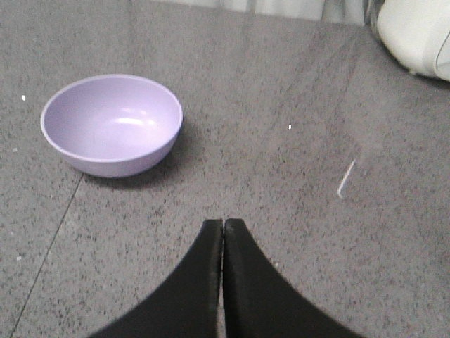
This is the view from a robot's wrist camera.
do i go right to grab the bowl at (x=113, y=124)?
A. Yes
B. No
B
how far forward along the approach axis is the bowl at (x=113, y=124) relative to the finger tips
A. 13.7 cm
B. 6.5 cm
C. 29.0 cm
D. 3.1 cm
C
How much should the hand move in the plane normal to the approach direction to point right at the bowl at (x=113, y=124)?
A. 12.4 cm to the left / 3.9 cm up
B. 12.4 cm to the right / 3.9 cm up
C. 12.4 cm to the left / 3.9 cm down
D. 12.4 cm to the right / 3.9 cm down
C
